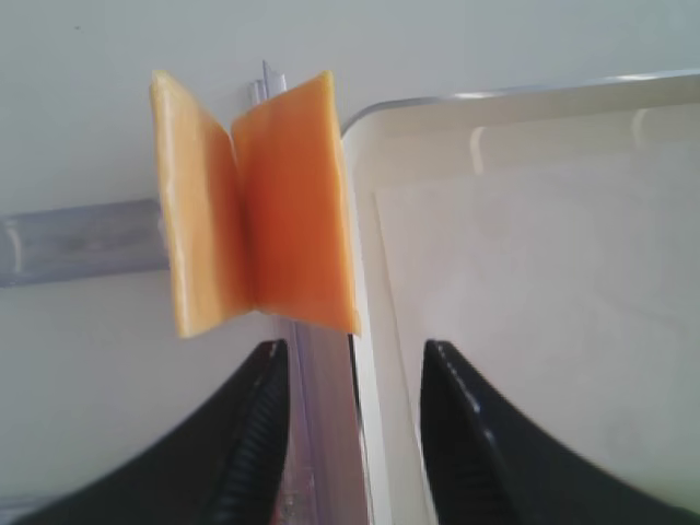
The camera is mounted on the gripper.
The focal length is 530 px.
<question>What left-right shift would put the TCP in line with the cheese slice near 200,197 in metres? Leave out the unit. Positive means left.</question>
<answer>+0.051</answer>
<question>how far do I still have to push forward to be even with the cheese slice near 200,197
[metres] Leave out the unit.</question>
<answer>0.072</answer>
